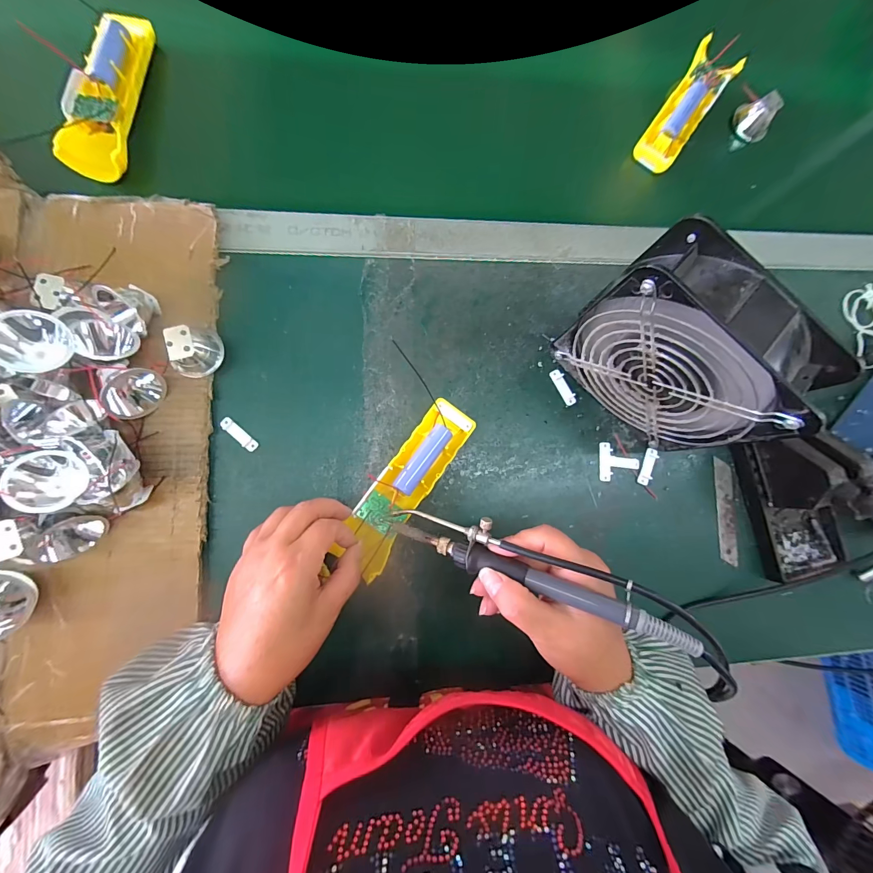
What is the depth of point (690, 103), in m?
0.384
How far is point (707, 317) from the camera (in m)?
0.260
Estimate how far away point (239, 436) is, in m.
0.316
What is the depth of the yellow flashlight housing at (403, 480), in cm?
30.8
